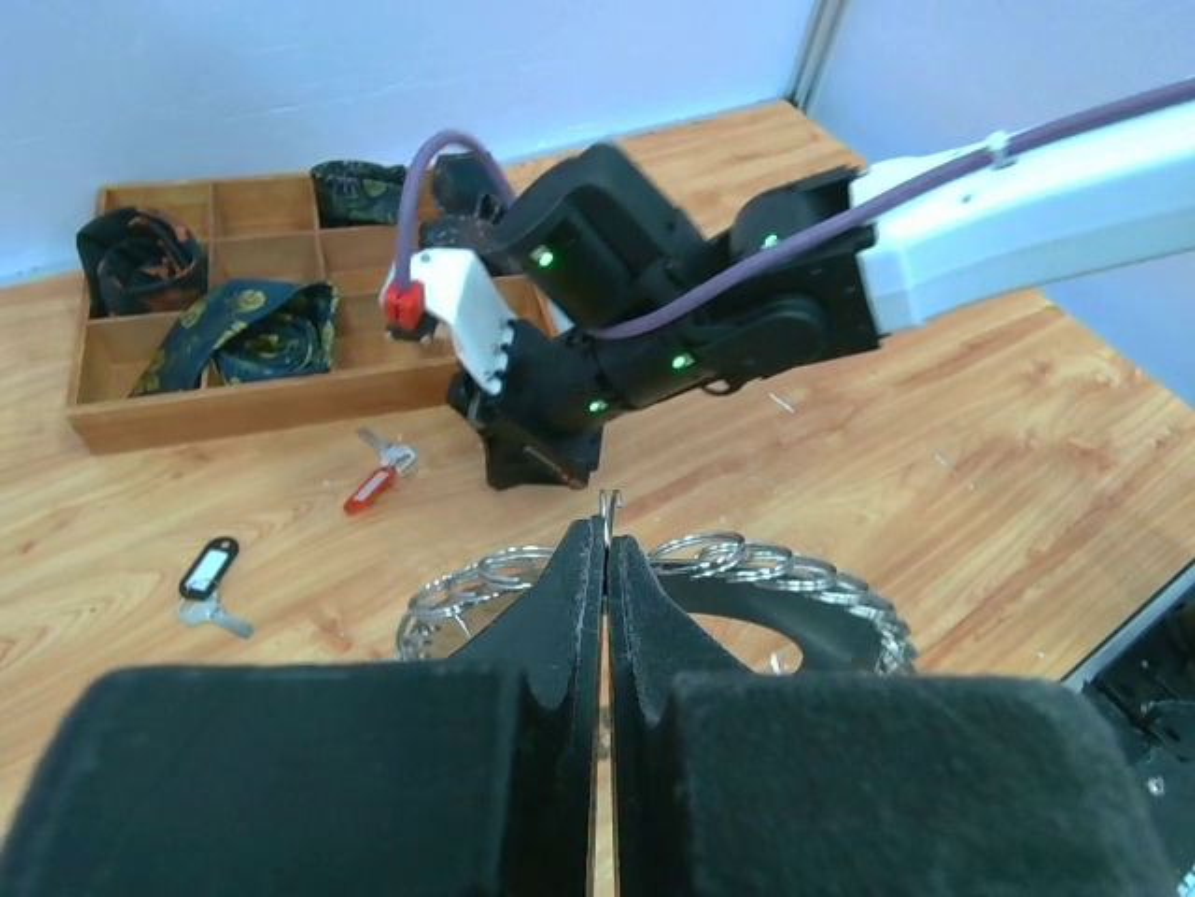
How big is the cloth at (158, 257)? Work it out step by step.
Real size ≈ 8.6 cm
Edges: (82, 265), (205, 253)
Size in the image = √((205 − 82)² + (265 − 253)²) = 124 px
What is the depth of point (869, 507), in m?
0.582
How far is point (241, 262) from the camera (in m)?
0.609
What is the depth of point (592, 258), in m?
0.323
